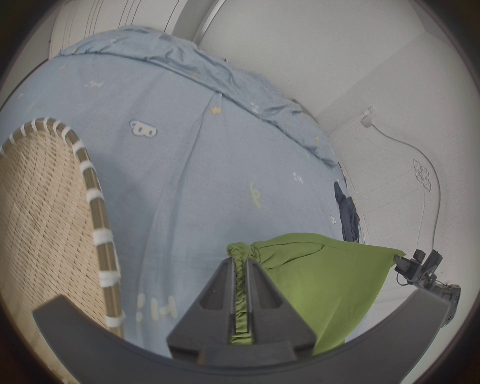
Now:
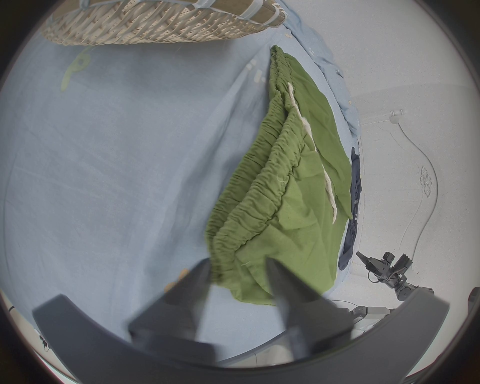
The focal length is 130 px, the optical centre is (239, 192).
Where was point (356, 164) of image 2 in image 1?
[345, 204]
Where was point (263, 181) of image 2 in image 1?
moved
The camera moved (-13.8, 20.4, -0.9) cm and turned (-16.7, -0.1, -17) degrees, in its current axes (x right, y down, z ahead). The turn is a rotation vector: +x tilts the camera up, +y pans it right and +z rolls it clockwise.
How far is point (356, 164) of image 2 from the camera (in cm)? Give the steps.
Same point in image 1: (345, 204)
Lens distortion: too large to triangulate
Estimated depth ≈ 52.7 cm
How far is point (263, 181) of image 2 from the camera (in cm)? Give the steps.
Same point in image 1: it moved, so can't triangulate
Estimated depth ≈ 8.3 cm
